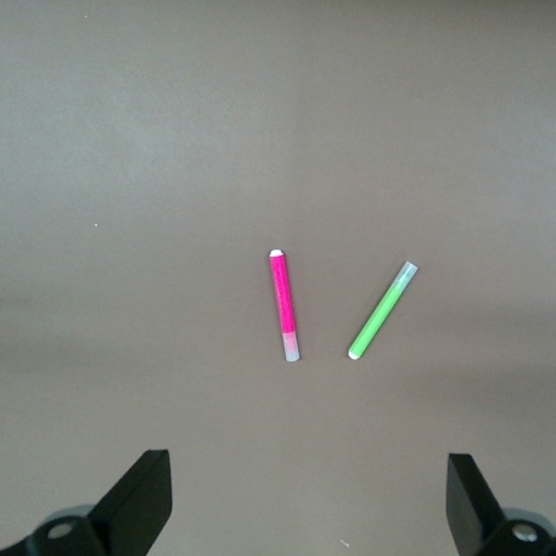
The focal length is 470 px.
Prompt: Would the green pen seen at <392, 297> have to move rightward in the picture to reach its centre?
Response: no

Prompt: Would a sideways shift to the camera's left take the gripper toward or away from the pink pen seen at <275, 258>?
Response: toward

Prompt: If a pointer landed on the green pen seen at <392, 297> when it was meant for the pink pen seen at <275, 258>, which direction would correct it, left or right?
Response: left

